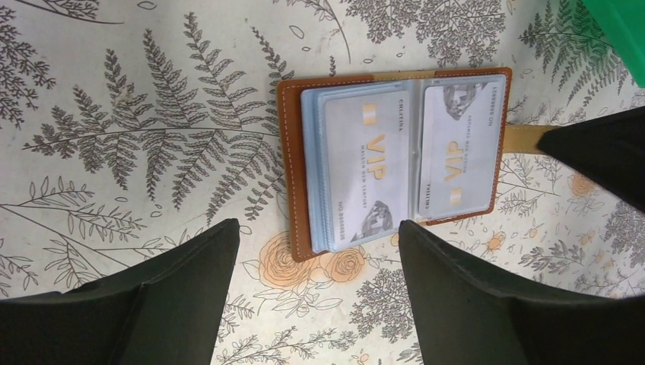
The nearer to the camera, of the point at x=121, y=78 and the point at x=269, y=125, is the point at x=121, y=78.
Between the point at x=530, y=159 and the point at x=166, y=172, the object deeper in the scene is the point at x=530, y=159.
The depth of the point at x=303, y=27 is 164 mm.
The point at x=39, y=32 and the point at x=87, y=254 differ in depth, and the closer of them is the point at x=39, y=32.
From the point at x=39, y=32 to the point at x=166, y=172 it is 71 mm.
